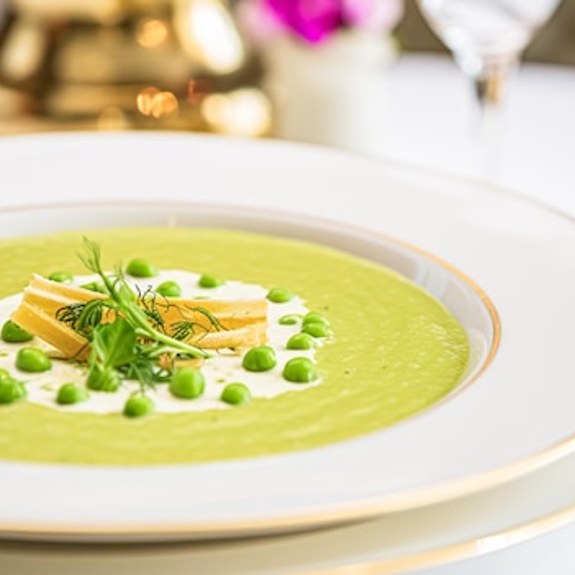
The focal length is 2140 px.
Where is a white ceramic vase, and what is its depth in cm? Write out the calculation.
Position in the image: (331, 89)
Endpoints: (266, 87), (387, 90)
Span in the image = sqrt((387 - 266)^2 + (90 - 87)^2) = 121 px
True span ≈ 6.5 cm
Distance = focal length * true span / span in the image = 2140 * 6.5 / 121 = 115.0 cm
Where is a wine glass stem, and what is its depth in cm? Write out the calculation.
Position in the image: (492, 110)
Endpoints: (488, 177), (497, 58)
Span in the image = sqrt((497 - 488)^2 + (177 - 58)^2) = 119 px
True span ≈ 6.0 cm
Distance = focal length * true span / span in the image = 2140 * 6.0 / 119 = 107.9 cm
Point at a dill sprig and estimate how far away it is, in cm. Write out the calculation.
Position in the image: (123, 333)
Endpoints: (84, 239), (154, 384)
Span in the image = sqrt((154 - 84)^2 + (384 - 239)^2) = 161 px
True span ≈ 6.1 cm
Distance = focal length * true span / span in the image = 2140 * 6.1 / 161 = 81.1 cm
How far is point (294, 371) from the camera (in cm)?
81.6
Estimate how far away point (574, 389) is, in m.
0.784
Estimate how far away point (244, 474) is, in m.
0.722
